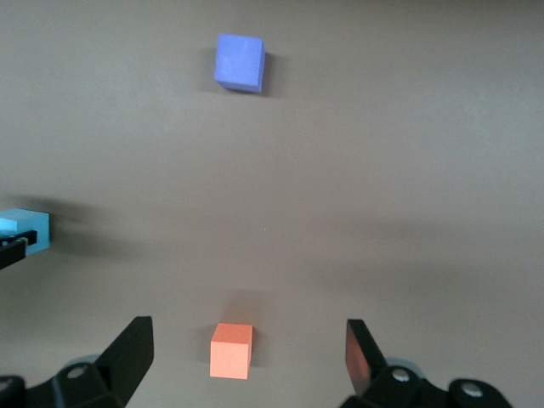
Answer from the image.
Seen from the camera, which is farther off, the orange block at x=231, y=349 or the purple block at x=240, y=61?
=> orange block
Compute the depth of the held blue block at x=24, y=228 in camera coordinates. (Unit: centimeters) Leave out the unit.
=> 49.4
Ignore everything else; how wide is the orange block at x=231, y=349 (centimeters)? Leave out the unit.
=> 6.7
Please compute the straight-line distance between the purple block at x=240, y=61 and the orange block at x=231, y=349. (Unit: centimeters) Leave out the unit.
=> 43.2
